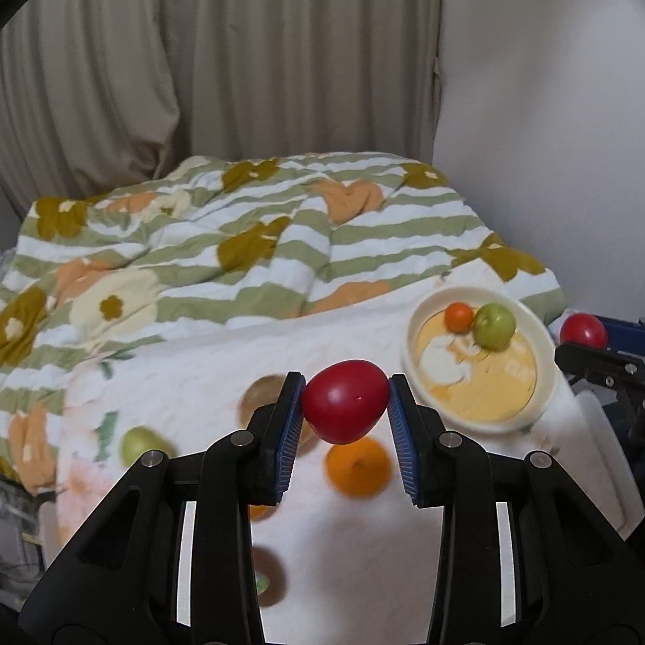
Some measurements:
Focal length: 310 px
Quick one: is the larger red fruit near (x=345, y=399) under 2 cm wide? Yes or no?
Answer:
no
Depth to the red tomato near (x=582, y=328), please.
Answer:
About 13.1 cm from the camera.
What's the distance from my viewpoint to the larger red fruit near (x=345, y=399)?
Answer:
Depth: 9.9 cm.
